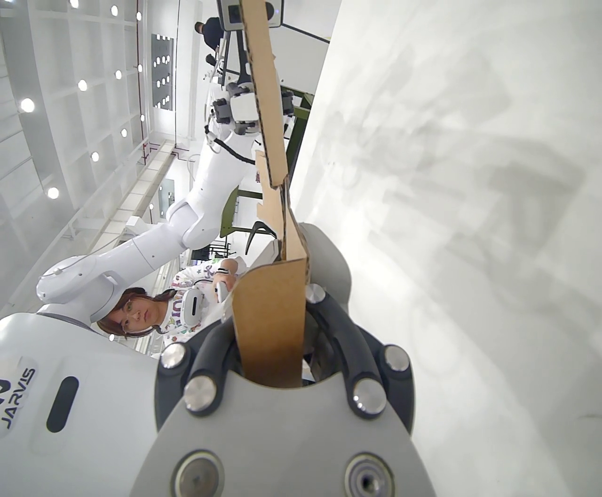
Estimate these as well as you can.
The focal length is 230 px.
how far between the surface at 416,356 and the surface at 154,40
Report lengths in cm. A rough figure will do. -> It's about 788cm.
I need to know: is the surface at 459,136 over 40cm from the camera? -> No.
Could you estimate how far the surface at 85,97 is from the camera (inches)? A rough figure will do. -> Looks like 167in.
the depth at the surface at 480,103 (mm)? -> The depth is 177mm.
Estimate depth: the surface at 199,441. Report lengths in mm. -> Approximately 49mm.
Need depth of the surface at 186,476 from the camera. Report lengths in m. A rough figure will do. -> Looks like 0.04m.
